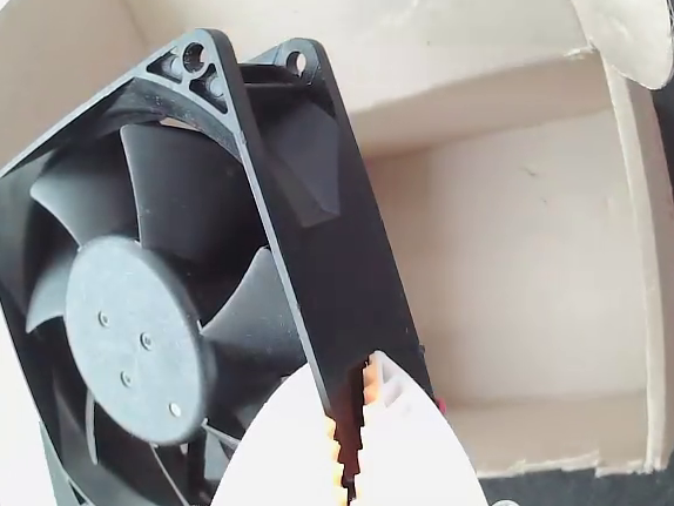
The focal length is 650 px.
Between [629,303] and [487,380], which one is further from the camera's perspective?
[487,380]

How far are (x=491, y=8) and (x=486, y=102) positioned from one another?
53 millimetres

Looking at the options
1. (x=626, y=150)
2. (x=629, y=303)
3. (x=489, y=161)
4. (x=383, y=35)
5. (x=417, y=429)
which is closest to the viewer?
(x=417, y=429)

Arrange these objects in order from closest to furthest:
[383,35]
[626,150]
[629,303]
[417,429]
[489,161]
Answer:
1. [417,429]
2. [626,150]
3. [383,35]
4. [629,303]
5. [489,161]

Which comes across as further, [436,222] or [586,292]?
[436,222]

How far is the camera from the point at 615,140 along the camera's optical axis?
0.251 meters

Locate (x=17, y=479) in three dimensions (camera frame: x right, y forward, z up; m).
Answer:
(-0.396, 0.657, -0.277)

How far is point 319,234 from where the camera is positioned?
5.20 inches

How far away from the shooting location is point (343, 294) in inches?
5.31

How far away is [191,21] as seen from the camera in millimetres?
228

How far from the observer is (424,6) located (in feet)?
0.605

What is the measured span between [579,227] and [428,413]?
0.566ft

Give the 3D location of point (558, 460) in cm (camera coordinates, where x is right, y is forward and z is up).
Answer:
(7.5, 19.9, -7.1)

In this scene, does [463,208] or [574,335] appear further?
[463,208]

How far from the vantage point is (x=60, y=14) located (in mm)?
221

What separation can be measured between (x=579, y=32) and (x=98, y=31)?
0.600 feet

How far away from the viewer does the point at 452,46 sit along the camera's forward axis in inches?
7.41

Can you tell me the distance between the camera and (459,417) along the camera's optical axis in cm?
28.7

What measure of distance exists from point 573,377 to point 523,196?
0.084 meters

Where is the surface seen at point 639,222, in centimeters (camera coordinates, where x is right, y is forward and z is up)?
(8.6, 16.6, 0.9)

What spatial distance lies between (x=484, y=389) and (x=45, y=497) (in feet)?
1.791

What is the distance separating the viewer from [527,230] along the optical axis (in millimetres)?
279
